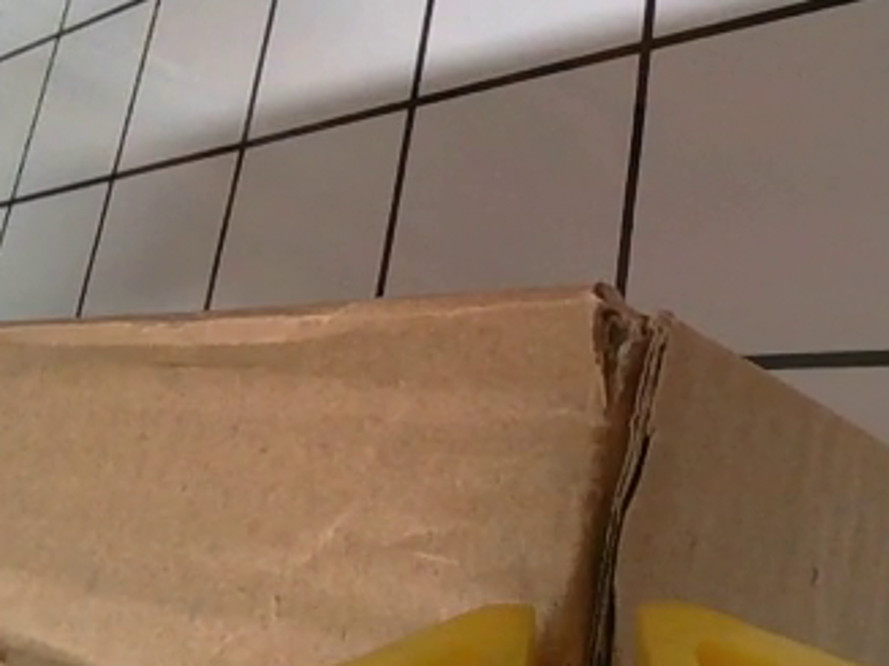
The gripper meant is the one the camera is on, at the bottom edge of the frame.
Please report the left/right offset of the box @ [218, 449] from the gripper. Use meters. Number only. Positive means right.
-0.045
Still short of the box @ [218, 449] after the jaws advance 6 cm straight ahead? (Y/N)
N
